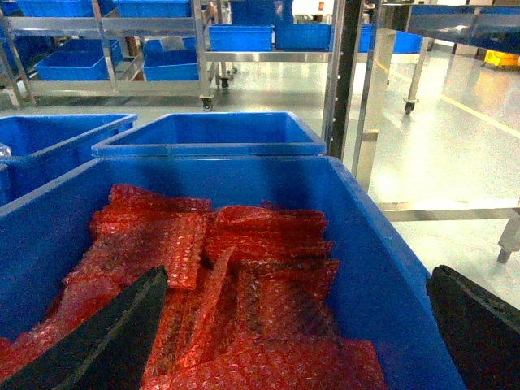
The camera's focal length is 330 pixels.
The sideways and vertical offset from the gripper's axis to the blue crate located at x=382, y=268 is 7.7 cm to the right and 9.6 cm down.
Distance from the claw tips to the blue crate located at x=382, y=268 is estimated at 16.6 cm.
